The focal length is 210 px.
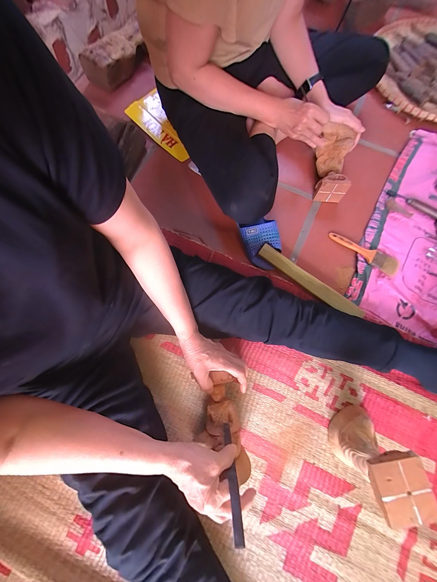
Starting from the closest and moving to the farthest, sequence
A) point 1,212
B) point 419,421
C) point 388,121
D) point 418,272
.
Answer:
point 1,212 < point 419,421 < point 418,272 < point 388,121

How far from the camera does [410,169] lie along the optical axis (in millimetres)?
598

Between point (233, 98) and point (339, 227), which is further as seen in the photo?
point (339, 227)

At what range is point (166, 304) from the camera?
0.373 metres

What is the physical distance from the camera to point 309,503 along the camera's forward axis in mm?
419

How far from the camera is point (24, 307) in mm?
192

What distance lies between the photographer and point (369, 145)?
61.8cm

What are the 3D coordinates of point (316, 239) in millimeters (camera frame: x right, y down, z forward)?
(259, -137, 563)

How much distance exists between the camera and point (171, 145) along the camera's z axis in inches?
24.92

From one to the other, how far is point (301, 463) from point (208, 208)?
2.082ft

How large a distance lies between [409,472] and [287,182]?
65.6 centimetres

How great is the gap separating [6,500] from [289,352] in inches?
25.26

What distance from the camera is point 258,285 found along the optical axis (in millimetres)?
408

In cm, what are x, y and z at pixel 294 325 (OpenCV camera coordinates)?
(14.8, 6.8, 41.0)

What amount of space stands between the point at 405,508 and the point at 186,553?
0.332m

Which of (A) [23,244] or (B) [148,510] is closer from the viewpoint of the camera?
(A) [23,244]

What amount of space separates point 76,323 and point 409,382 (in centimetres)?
64.7

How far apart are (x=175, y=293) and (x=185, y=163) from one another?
17.53 inches

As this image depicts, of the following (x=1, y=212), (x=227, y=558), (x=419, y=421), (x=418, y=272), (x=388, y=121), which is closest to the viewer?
(x=1, y=212)

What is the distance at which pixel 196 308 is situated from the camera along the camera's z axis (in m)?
0.415

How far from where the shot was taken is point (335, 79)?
541 mm

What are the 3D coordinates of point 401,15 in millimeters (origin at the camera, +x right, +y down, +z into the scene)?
(583, -876, 673)

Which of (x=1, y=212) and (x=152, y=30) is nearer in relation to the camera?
(x=1, y=212)
